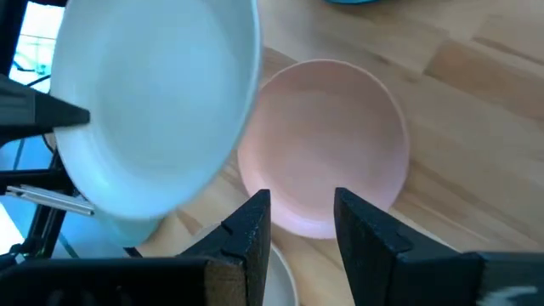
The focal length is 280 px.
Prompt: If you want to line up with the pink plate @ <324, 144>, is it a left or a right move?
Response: Right

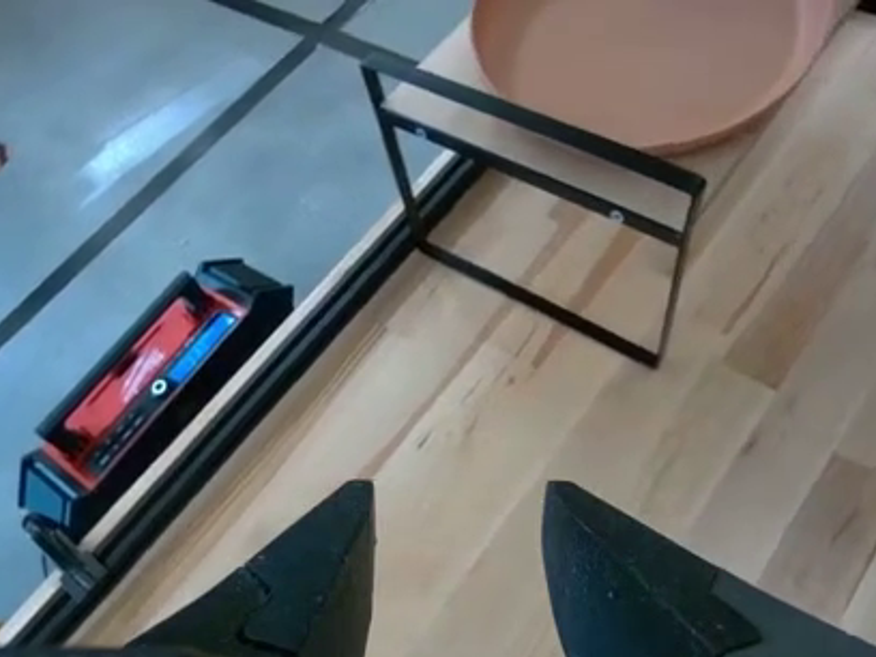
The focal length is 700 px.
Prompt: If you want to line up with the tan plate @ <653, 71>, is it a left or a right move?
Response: Right

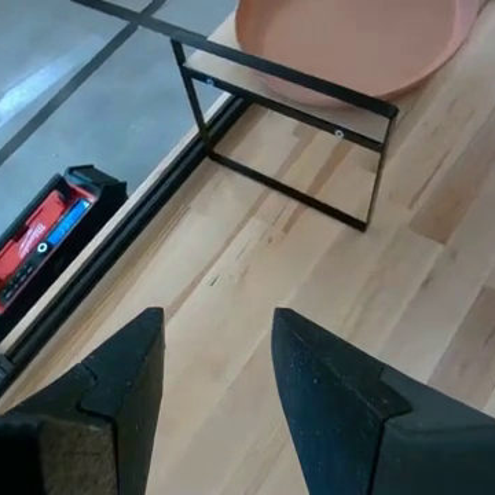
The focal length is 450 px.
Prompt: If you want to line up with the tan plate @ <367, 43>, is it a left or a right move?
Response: Right

